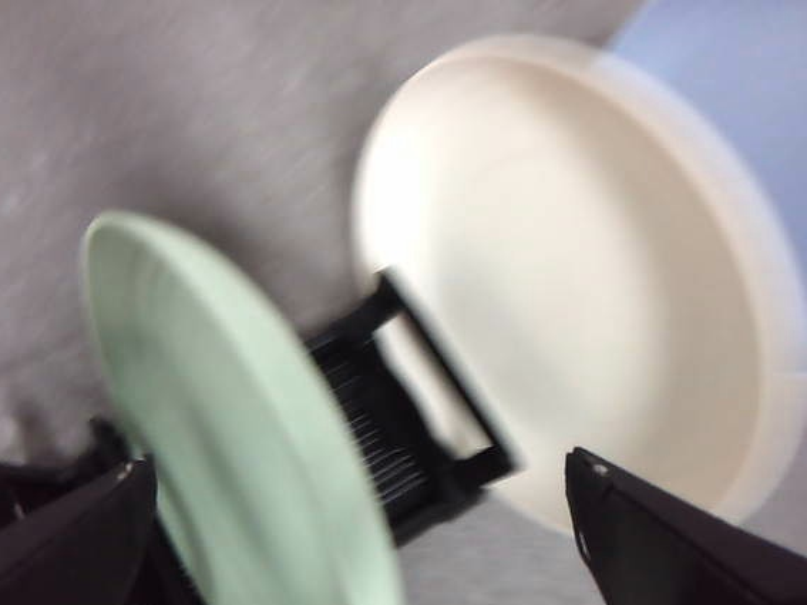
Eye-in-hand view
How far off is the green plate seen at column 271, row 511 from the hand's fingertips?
From the fingertips, the distance to the green plate seen at column 271, row 511 comes to 12.5 cm.
